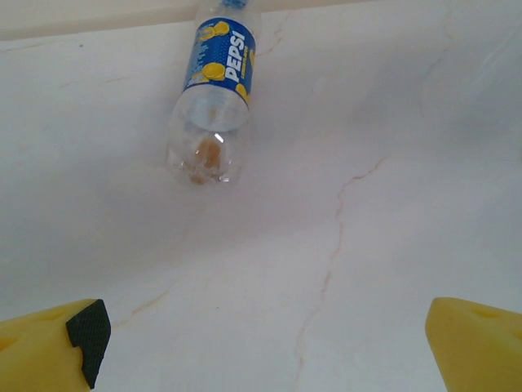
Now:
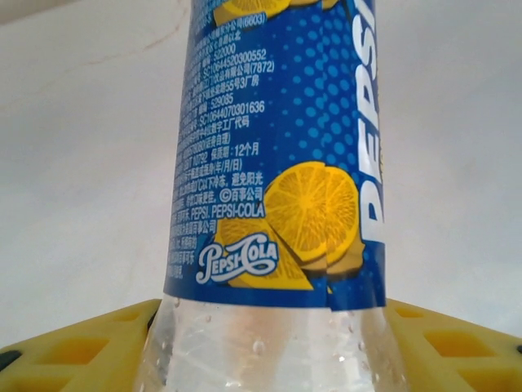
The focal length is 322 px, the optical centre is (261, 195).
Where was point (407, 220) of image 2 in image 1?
[463, 245]
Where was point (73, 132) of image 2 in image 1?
[168, 106]
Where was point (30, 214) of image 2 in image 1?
[115, 159]
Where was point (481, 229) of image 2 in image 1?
out of view
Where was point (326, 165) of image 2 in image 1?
out of view
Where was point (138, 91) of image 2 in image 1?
hidden
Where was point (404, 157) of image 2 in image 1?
[462, 187]
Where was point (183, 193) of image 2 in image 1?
moved
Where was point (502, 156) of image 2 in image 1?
out of view
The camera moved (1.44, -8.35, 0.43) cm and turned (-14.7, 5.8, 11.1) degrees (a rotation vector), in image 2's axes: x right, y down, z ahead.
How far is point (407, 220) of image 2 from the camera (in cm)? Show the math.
In image 1: (463, 245)
Lens distortion: small
Without the rotation = (463, 245) rotated by (14.7, -5.8, -11.1) degrees = (419, 127)
Parallax in y = 127 - 220 = -93 px
Pixels from centre = 127 - 195 = -68 px
Depth = (focal length * move down - pixels from centre * move ahead) / parallax = (322 * (-8.35) - (-68) * 0.43) / (-93) = (-2688.7 - (-29.24)) / (-93) = -2659.46 / (-93) = 28.6 cm
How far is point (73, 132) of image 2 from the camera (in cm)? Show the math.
In image 1: (168, 106)
Lens distortion: small
Without the rotation = (168, 106) rotated by (14.7, -5.8, -11.1) degrees = (92, 30)
Parallax in y = 30 - 132 = -102 px
Pixels from centre = 30 - 195 = -165 px
Depth = (focal length * move down - pixels from centre * move ahead) / parallax = (322 * (-8.35) - (-165) * 0.43) / (-102) = (-2688.7 - (-70.95)) / (-102) = -2617.75 / (-102) = 25.7 cm
